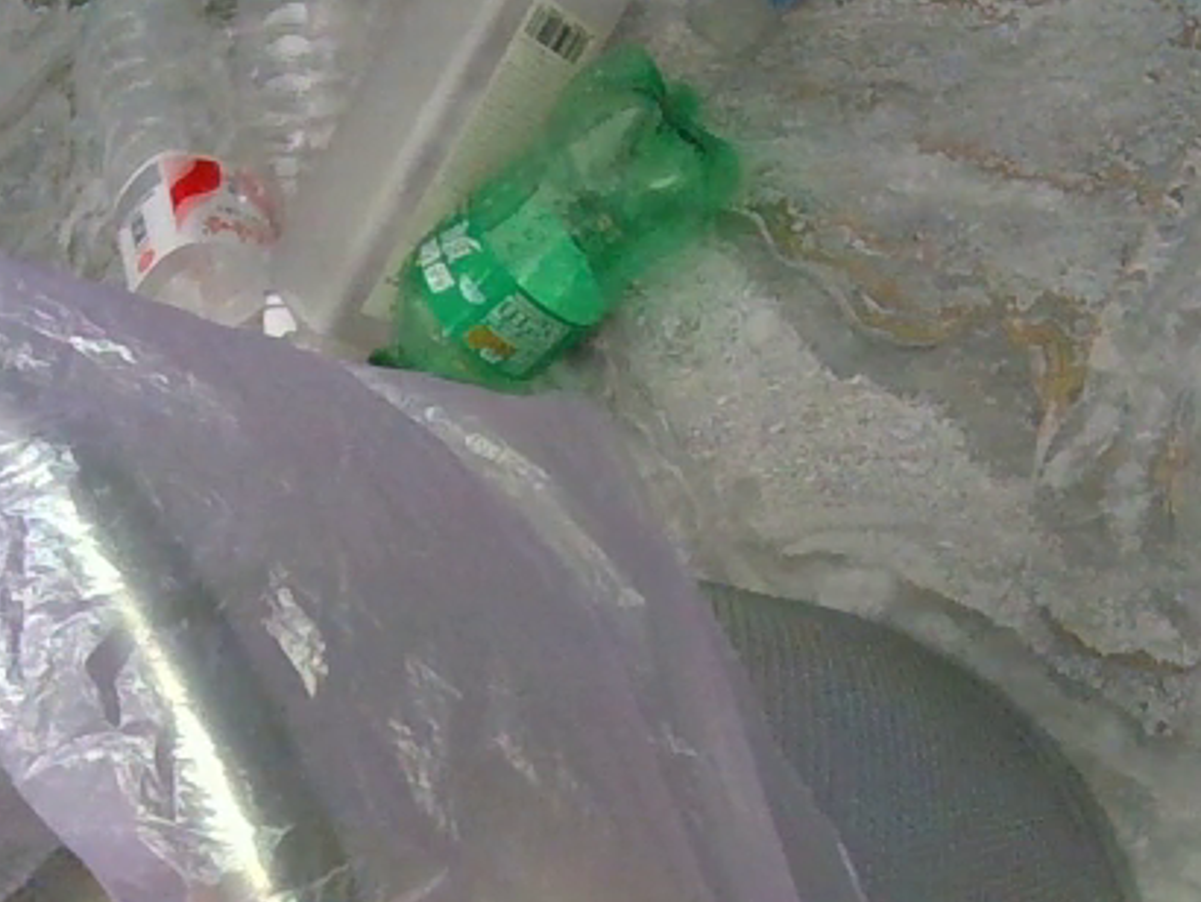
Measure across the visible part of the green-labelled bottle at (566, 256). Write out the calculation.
Physical size ~ 5.8 cm
Edges: (487, 180), (614, 302)
Size in the image = sqrt((614 - 487)**2 + (302 - 180)**2) = 176 px
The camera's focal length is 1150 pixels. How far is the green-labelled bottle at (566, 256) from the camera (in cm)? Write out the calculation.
Depth = focal length * physical size / size in the image = 1150 * 5.8 / 176 = 37.9 cm
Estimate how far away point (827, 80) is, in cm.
35.7
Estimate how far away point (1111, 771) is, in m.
0.300
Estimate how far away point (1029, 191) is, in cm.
31.7
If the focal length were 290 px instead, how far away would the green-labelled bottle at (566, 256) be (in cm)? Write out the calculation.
Depth = focal length * physical size / size in the image = 290 * 5.8 / 176 = 9.6 cm
